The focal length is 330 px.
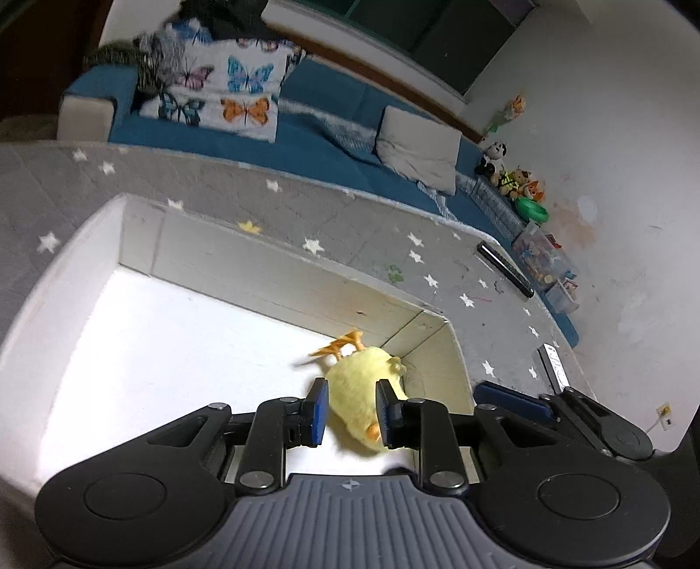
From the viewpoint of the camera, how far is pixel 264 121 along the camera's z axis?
46.46 inches

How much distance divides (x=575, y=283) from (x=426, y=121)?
4.531ft

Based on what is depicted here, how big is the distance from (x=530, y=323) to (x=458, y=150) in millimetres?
1755

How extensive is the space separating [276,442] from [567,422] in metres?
0.162

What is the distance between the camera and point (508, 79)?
2.058 m

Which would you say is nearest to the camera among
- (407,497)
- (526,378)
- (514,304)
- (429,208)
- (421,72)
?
(407,497)

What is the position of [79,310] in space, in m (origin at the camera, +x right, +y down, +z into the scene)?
(-0.172, 0.002, 0.151)

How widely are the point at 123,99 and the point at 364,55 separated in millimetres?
1777

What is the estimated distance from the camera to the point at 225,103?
3.478 ft

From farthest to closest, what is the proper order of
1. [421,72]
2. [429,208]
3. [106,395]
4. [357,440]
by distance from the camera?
[421,72] > [429,208] > [357,440] > [106,395]

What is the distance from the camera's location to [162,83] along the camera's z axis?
0.855m

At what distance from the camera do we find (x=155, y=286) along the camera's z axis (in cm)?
21.6

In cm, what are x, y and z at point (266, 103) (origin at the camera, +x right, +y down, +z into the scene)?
(-37.1, -88.0, 116.2)

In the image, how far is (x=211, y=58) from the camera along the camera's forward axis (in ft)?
3.041

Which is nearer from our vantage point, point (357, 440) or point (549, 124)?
point (357, 440)

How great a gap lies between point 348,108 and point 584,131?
1695 mm

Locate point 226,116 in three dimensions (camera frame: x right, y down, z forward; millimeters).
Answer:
(-510, -777, 1081)

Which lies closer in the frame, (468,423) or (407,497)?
(407,497)

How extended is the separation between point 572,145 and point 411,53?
145.9cm

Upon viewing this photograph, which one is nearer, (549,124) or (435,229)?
(435,229)

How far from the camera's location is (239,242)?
0.207m

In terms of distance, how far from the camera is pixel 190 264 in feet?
0.705

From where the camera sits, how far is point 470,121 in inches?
95.49
